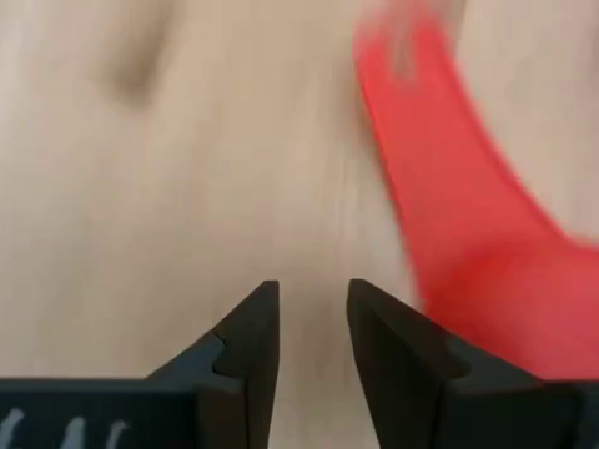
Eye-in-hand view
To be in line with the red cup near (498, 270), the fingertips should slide 5 cm to the right.
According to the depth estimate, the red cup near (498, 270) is 11 cm from the camera.
